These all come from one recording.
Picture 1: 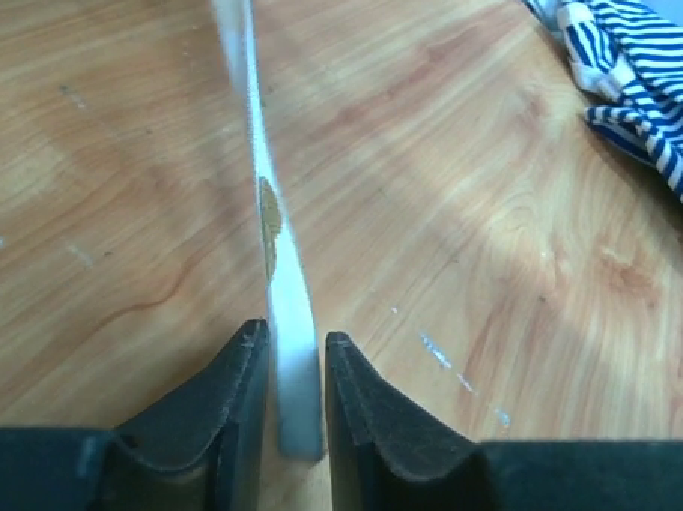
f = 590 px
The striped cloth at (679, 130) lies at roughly thirty-four centimetres from the camera.
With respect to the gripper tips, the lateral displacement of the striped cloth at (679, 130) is twenty-two centimetres to the right.
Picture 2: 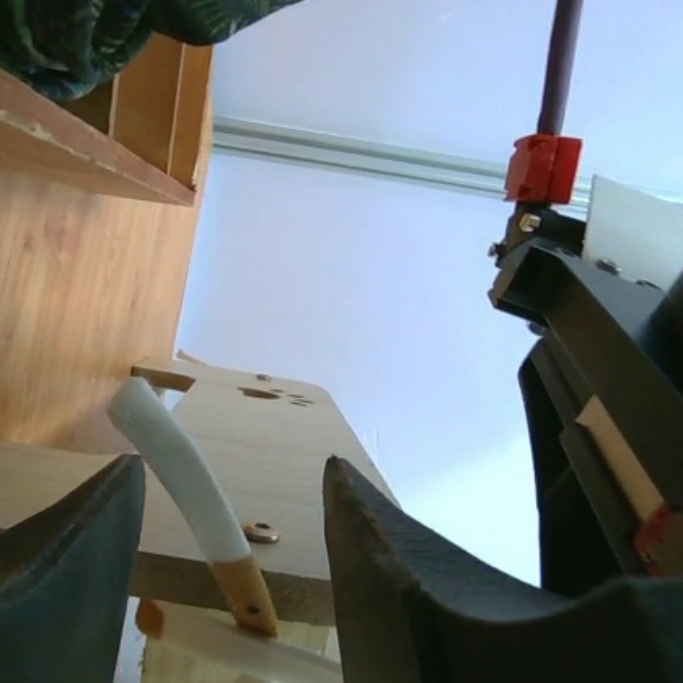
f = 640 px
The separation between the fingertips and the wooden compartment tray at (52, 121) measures eight centimetres.
